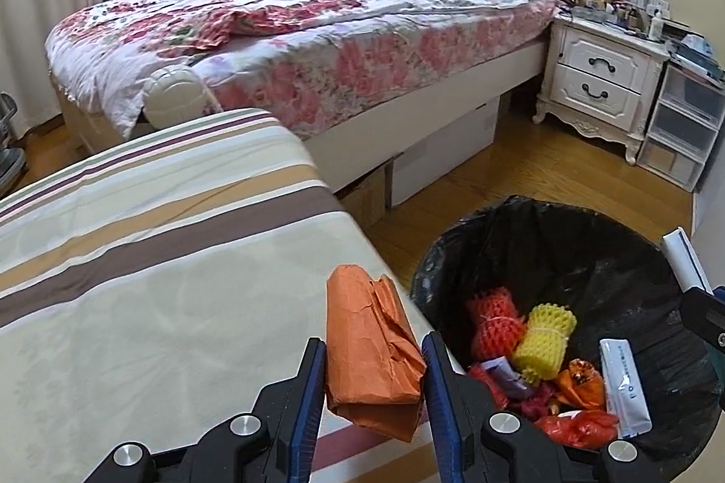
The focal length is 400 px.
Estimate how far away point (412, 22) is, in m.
0.812
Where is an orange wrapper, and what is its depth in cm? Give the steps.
Location: (376, 366)
Opposite edges: (327, 353), (420, 353)
Span in pixels = 420 − 327 = 93 px
Physical span ≈ 2.6 cm
Distance = focal length × physical span / span in pixels = 400 × 2.6 / 93 = 11.2 cm
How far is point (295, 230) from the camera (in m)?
0.221
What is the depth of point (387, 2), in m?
0.815
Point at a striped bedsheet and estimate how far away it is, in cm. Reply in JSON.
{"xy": [132, 297], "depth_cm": 18.1}
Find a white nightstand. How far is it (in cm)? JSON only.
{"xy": [603, 75], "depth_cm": 134.6}
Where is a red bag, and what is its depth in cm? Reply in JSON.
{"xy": [592, 428], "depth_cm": 24.5}
